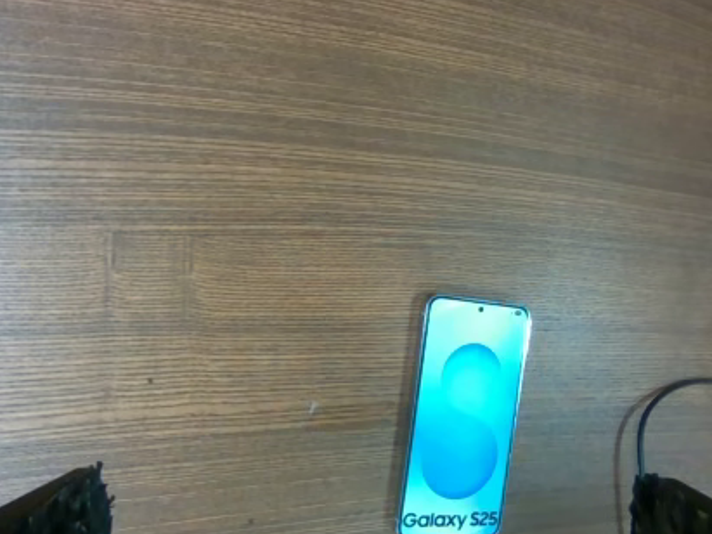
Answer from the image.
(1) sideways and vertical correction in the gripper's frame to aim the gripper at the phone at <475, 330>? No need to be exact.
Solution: right 6 cm, down 9 cm
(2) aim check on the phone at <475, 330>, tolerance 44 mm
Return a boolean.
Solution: false
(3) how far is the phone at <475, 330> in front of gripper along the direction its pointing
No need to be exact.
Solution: about 22 cm
